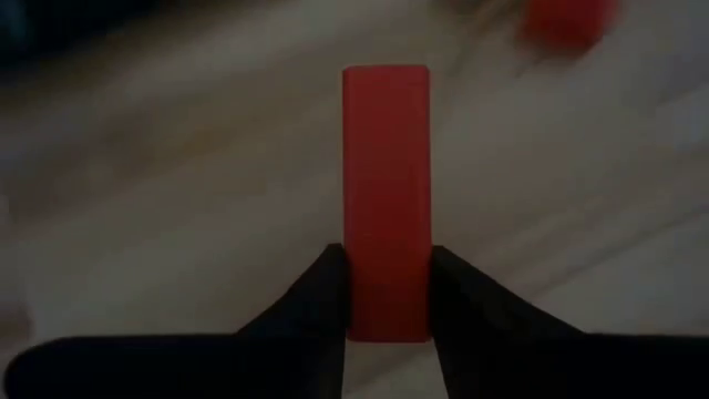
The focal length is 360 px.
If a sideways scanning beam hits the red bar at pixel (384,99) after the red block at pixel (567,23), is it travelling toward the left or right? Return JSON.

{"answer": "left"}

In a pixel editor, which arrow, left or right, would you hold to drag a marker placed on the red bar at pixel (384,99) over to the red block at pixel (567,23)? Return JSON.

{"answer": "right"}

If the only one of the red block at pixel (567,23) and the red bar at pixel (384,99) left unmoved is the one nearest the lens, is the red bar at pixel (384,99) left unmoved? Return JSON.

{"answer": "yes"}

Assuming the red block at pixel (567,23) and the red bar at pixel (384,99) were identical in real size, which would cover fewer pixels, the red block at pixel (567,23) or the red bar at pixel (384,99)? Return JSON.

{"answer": "the red block"}

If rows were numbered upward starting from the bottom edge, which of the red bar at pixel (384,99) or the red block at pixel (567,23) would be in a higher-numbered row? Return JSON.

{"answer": "the red block"}

